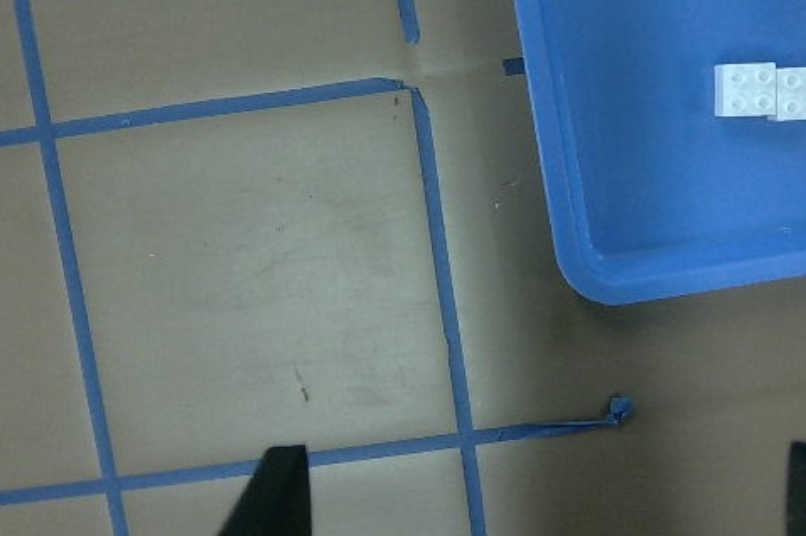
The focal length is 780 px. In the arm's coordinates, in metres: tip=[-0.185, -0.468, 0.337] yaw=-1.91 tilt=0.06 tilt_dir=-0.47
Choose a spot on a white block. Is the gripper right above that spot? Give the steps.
White block: pixel (744, 85)
Spot straight below the gripper: (511, 229)
Error right in the image: about 0.143 m
Error up in the image: about 0.090 m
Image right, in the arm's axes = (cos(yaw), sin(yaw)) = (cos(-1.91), sin(-1.91)) = (-0.333, -0.943)
Image up, in the arm's axes = (-sin(yaw), cos(yaw)) = (0.943, -0.333)
Move = error right * image right + error up * image up = 0.143 * (-0.333, -0.943) + 0.090 * (0.943, -0.333) = (0.037, -0.165) m
New position = tip + move = (-0.185, -0.468) + (0.037, -0.165) = (-0.148, -0.633) m
Distance to move = sqrt(0.037^2 + (-0.165)^2) = 0.169 m
Lined up (within 0.02 m)? 0.169 >= 0.02, so no
